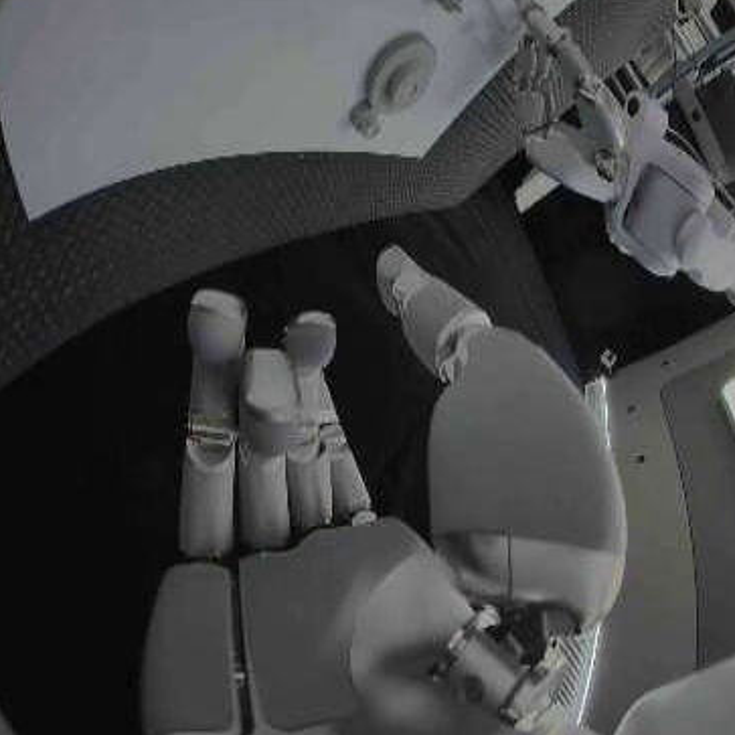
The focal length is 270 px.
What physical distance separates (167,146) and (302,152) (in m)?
0.11

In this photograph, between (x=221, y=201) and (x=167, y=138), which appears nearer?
(x=167, y=138)

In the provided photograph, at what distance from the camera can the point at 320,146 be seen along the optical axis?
198mm

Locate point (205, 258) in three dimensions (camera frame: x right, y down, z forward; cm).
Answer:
(-15.3, -8.2, 22.3)

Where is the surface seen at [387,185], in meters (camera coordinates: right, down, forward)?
(0.027, -0.203, 0.345)

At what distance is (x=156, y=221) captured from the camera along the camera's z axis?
14.6 cm

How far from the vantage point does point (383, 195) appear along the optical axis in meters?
0.37

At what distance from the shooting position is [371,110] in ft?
0.58

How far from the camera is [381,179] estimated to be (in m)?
0.32

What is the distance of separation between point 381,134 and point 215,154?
0.16 meters

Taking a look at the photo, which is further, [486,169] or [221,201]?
[486,169]

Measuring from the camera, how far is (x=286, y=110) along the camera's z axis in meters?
0.14

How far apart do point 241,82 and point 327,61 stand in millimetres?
54

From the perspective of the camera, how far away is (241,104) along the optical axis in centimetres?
11.9

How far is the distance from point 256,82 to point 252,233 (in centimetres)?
14.4

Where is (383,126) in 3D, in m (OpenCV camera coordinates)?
(0.014, -0.185, 0.222)

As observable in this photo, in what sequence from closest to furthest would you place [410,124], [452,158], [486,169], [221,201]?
[221,201] < [410,124] < [452,158] < [486,169]

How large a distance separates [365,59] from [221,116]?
3.90 inches

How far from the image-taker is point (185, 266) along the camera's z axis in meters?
0.21

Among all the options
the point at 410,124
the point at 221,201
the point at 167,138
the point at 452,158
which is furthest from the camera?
the point at 452,158

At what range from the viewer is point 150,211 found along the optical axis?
0.14 meters

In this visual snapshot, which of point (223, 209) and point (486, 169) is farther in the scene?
point (486, 169)

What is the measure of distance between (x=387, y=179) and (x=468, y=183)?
1.133 ft
